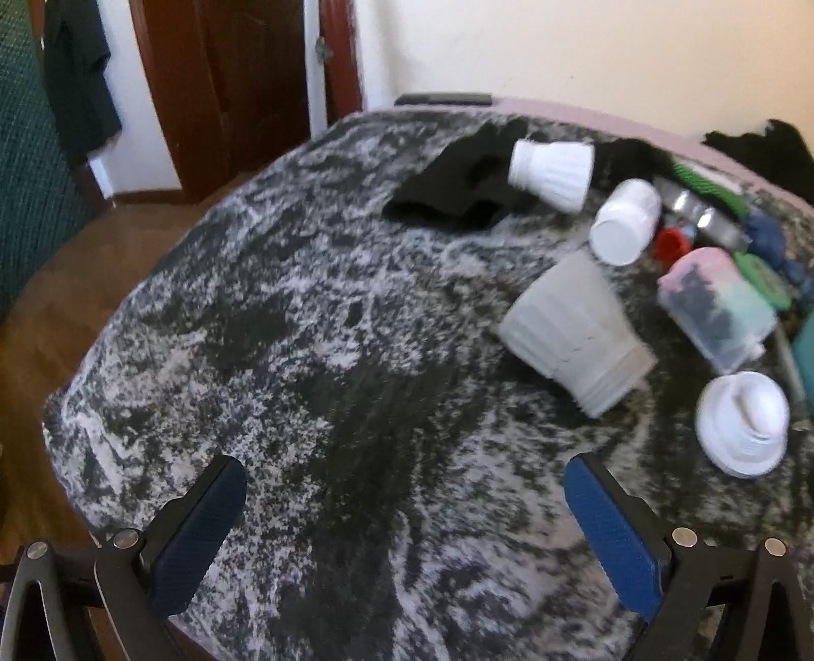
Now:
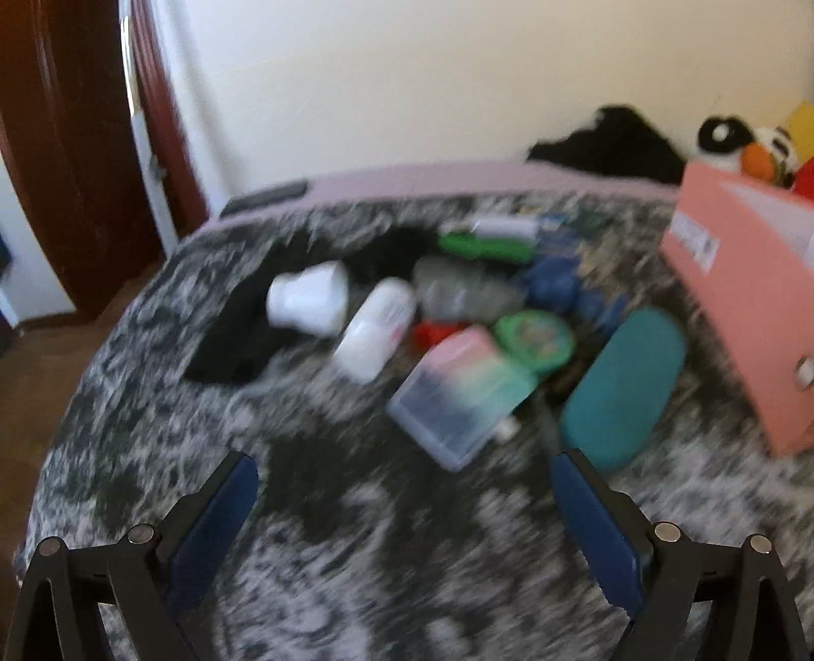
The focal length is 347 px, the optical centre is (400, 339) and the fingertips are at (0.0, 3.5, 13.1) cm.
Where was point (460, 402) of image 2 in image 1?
[724, 307]
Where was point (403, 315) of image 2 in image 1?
[655, 213]
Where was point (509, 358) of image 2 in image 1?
[751, 286]
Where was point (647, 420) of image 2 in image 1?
out of view
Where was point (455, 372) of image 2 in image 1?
[717, 279]
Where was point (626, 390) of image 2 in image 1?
out of view
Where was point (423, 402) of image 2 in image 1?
[695, 295]
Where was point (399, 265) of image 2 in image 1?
[637, 174]
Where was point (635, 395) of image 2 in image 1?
out of view
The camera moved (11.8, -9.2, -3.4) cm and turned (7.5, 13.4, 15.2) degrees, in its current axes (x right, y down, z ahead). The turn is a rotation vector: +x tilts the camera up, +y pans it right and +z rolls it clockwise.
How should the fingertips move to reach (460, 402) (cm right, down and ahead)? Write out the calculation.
In image 1: (724, 307)
Lens distortion: too large to triangulate
Estimated depth ≈ 23.5 cm
Right of the camera ≈ 4.2 cm
Down from the camera ≈ 4.4 cm
From the fingertips = (right, down, depth) - fingertips = (4.2, 4.4, 23.5) - (0.0, 3.5, 13.1) = (4.2, 0.9, 10.4) cm
Between the fingers? no
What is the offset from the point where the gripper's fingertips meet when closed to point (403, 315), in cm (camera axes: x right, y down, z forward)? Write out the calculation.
In image 1: (655, 213)
Lens distortion: too large to triangulate
Estimated depth ≈ 29.4 cm
Right of the camera = (x - centre x) × depth / focal length = (403 - 400) × 29.4 / 347 = 0.3 cm
Down from the camera = (y - centre y) × depth / focal length = (315 - 339) × 29.4 / 347 = -2.0 cm
From the fingertips = (right, down, depth) - fingertips = (0.3, -2.0, 29.4) - (0.0, 3.5, 13.1) = (0.3, -5.5, 16.3) cm
Between the fingers? no
